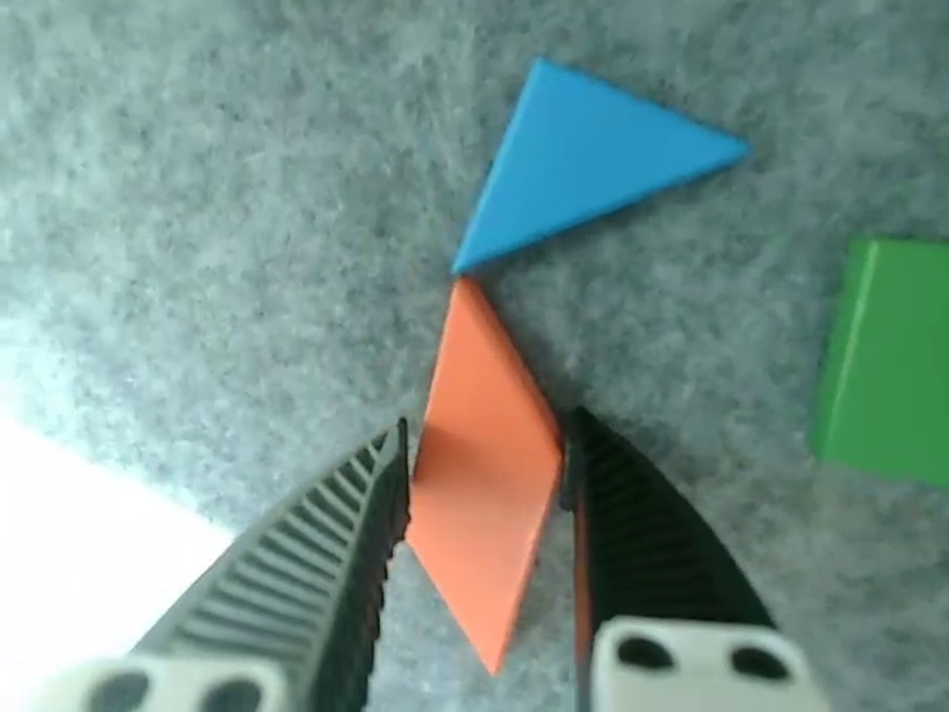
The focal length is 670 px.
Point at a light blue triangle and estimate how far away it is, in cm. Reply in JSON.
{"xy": [586, 156], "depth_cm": 10.0}
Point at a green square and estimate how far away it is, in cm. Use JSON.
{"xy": [890, 365], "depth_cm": 9.8}
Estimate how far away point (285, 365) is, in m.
0.119
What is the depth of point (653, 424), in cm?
11.1
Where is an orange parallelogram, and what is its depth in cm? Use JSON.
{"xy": [482, 511], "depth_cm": 11.9}
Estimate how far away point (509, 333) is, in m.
0.111
